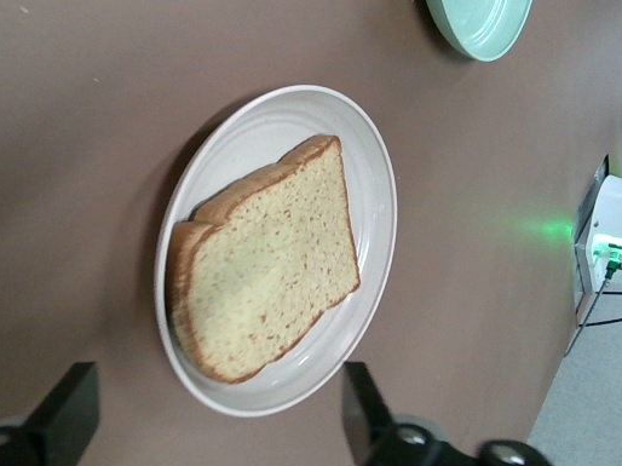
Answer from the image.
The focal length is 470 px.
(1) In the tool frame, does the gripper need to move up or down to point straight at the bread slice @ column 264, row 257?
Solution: Up.
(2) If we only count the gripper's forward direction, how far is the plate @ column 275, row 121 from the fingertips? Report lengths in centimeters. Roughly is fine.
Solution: 11 cm.
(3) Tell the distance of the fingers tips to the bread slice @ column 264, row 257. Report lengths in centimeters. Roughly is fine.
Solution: 10 cm.
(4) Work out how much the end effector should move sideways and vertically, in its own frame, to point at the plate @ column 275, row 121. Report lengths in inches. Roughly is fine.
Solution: Right 1 in and up 4 in.
